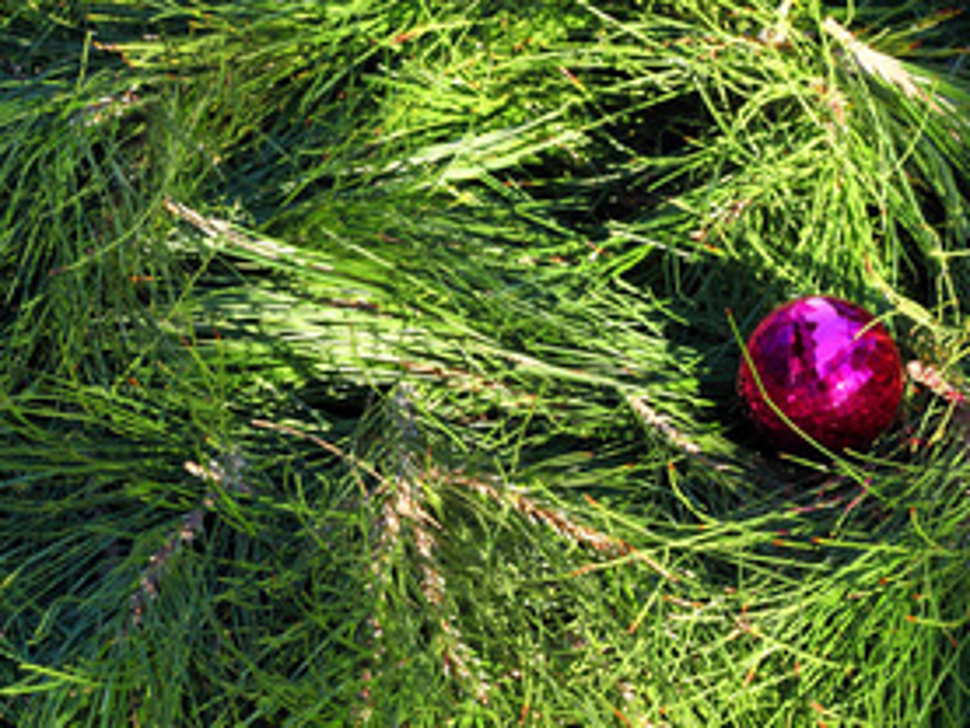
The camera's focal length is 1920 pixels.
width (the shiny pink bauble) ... 6.0 cm
